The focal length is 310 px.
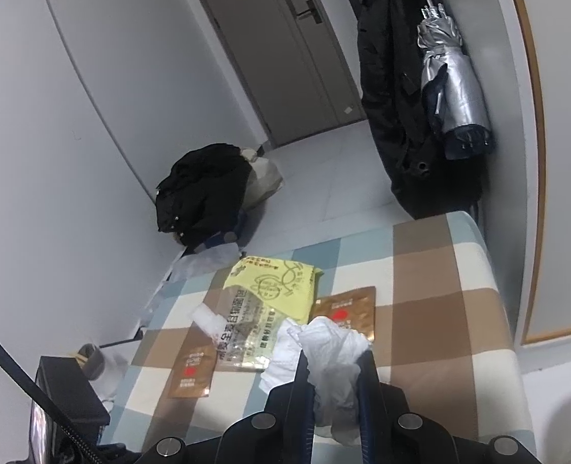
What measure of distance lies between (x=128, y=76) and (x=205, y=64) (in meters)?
0.853

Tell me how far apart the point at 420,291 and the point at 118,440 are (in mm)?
375

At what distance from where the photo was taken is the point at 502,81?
0.246 meters

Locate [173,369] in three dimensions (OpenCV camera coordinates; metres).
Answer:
(-0.137, 0.155, 0.327)

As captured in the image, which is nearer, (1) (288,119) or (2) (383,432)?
(2) (383,432)

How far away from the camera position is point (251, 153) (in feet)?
5.832

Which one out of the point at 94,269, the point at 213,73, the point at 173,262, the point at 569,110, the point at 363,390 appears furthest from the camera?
the point at 213,73

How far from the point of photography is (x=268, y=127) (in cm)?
261.5

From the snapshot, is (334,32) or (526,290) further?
(334,32)

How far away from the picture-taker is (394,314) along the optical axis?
248 millimetres

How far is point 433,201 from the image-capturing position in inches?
18.67

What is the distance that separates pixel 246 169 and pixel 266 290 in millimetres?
1227

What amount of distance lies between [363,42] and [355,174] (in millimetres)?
1171

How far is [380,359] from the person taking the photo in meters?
0.221

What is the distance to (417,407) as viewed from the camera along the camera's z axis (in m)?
0.174

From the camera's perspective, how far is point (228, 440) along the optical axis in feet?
0.215

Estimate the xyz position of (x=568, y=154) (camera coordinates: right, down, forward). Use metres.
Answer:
(0.291, -0.099, 0.224)

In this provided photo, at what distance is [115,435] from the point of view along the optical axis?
0.279m

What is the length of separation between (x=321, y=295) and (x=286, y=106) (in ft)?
7.962

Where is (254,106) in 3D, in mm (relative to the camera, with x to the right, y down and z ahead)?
(-290, -1062, 2503)

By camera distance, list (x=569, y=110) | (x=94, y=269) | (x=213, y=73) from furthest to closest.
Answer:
(x=213, y=73) > (x=94, y=269) > (x=569, y=110)

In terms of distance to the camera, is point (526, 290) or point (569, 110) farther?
point (526, 290)

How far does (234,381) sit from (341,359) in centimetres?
20.1
